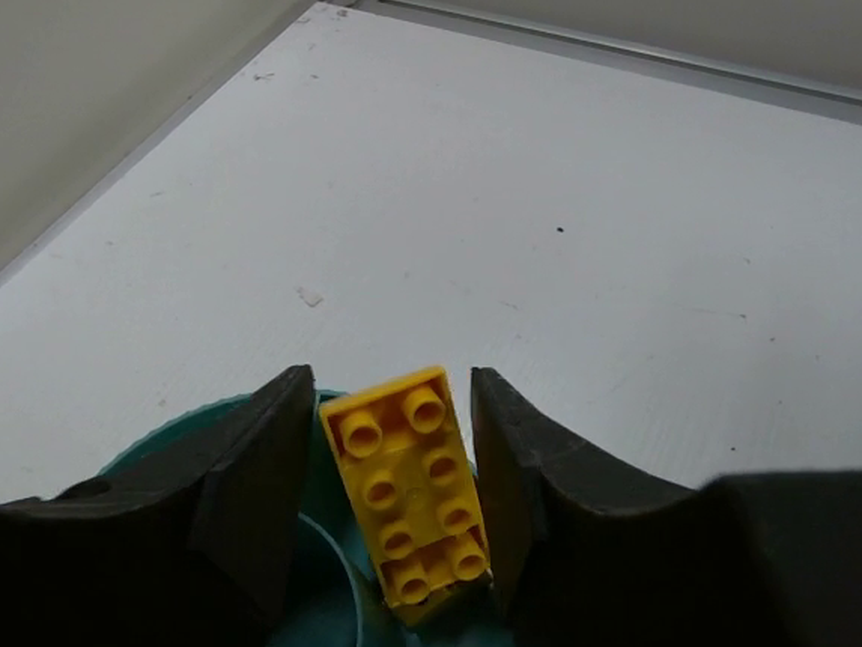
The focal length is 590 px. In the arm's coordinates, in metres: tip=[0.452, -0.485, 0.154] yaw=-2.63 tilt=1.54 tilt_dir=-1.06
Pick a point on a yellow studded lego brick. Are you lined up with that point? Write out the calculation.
Yellow studded lego brick: at (394, 431)
Where the gripper would land if lowered vertically: (424, 533)
Error right in the picture ≈ 0.002 m
Error up in the picture ≈ -0.016 m (as if seen from straight overhead; perspective puts the point's pixel above the landing spot)
Picture right, in the arm's axes = (cos(yaw), sin(yaw)) = (cos(-2.63), sin(-2.63)) = (-0.872, -0.490)
Picture up, in the arm's axes = (-sin(yaw), cos(yaw)) = (0.490, -0.872)
Move = error right × picture right + error up × picture up = 0.002 × (-0.872, -0.490) + (-0.016) × (0.490, -0.872) = (-0.010, 0.013) m
Target = tip + move = (0.452, -0.485) + (-0.010, 0.013) = (0.442, -0.472) m
Length of the move = √((-0.010)² + 0.013²) = 0.016 m
Lined up (within 0.02 m)? 0.016 < 0.02, so yes
